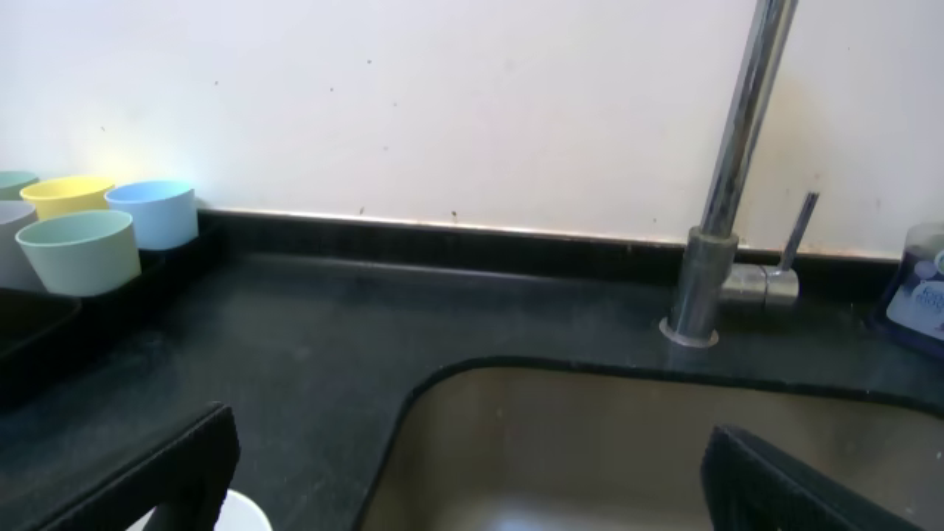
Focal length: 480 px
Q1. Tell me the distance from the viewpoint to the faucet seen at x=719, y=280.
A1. 363 millimeters

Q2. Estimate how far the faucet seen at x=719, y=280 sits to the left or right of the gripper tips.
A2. 183 millimeters right

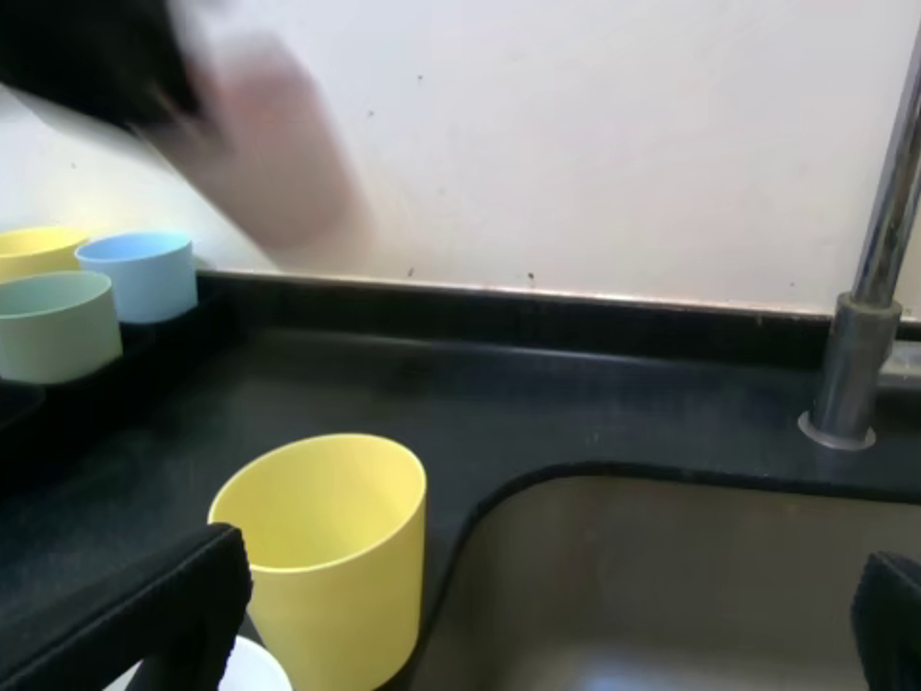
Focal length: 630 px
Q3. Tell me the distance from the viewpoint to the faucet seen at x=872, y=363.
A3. 362 millimeters

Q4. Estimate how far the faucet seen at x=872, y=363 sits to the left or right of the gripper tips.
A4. 180 millimeters right

